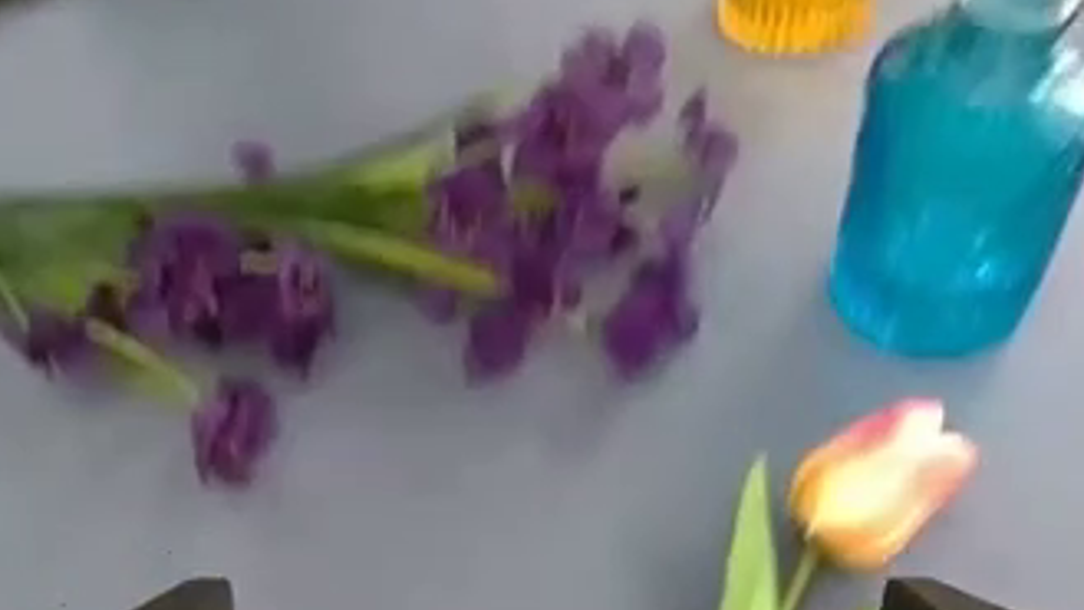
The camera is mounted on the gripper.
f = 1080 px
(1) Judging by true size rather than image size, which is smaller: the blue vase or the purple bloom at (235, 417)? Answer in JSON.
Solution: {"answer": "purple bloom"}
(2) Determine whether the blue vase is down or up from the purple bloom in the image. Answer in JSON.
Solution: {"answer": "up"}
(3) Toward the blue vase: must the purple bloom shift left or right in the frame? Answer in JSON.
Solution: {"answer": "right"}
